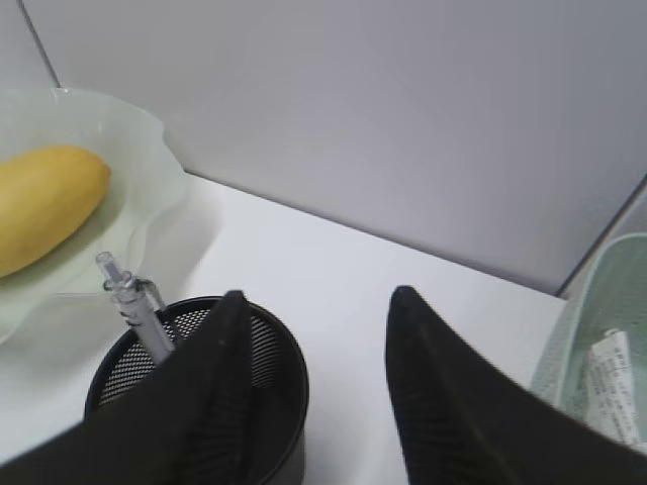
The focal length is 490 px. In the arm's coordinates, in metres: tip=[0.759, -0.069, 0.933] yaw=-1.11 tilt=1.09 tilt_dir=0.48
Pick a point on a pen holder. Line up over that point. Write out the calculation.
Pen holder: pixel (275, 444)
Spot straight below the gripper: (326, 477)
Error right in the image ~ -0.024 m
Error up in the image ~ 0.010 m
Image right, in the arm's axes = (cos(yaw), sin(yaw)) = (cos(-1.11), sin(-1.11)) = (0.445, -0.896)
Image up, in the arm's axes = (-sin(yaw), cos(yaw)) = (0.896, 0.445)
Move = error right * image right + error up * image up = -0.024 * (0.445, -0.896) + 0.010 * (0.896, 0.445) = (-0.002, 0.026) m
New position = tip + move = (0.759, -0.069) + (-0.002, 0.026) = (0.757, -0.043) m
Length of the move = sqrt((-0.002)**2 + 0.026**2) = 0.026 m
Lined up to begin with (within 0.02 m)? 0.026 >= 0.02, so no
